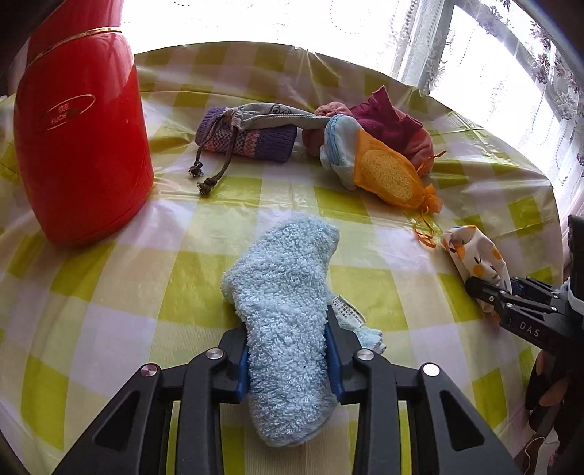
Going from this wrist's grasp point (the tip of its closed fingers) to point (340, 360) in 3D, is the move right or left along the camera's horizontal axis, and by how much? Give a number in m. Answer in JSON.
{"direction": "right", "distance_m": 0.019}

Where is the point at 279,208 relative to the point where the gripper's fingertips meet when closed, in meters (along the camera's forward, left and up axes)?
(0.074, 0.008, 0.074)

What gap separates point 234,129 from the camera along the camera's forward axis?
23.1cm

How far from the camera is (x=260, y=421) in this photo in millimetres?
75

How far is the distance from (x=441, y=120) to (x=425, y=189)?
0.276 m

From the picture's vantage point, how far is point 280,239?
12.4 centimetres

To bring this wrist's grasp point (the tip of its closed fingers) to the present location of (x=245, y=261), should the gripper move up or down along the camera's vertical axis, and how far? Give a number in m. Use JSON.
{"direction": "up", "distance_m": 0.029}

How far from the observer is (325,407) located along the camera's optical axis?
7.7cm

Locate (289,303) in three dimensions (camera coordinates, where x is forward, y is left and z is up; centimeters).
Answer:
(10.1, 0.0, -2.4)

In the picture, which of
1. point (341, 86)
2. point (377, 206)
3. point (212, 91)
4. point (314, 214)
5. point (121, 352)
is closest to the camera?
point (121, 352)

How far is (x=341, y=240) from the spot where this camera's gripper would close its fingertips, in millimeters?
87

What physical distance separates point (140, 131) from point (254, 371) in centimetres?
19.6

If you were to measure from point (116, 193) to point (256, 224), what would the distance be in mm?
121

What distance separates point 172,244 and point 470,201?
15.69 inches

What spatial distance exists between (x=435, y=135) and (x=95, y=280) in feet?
1.797

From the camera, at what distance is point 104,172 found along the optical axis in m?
0.116

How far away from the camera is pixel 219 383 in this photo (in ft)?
0.218

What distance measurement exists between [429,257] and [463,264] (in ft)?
0.131

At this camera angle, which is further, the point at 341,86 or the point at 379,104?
the point at 341,86

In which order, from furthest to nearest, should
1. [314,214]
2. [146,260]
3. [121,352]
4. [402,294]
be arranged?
[314,214] → [402,294] → [146,260] → [121,352]

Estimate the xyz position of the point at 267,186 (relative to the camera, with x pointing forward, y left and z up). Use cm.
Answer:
(22.7, 2.2, 6.7)

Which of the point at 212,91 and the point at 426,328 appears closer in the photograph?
the point at 426,328

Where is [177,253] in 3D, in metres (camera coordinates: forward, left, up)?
(0.151, 0.081, -0.002)

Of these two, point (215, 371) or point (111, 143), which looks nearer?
point (215, 371)

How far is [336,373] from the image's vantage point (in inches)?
2.87

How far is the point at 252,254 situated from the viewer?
12.0cm

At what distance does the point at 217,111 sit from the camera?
0.818ft
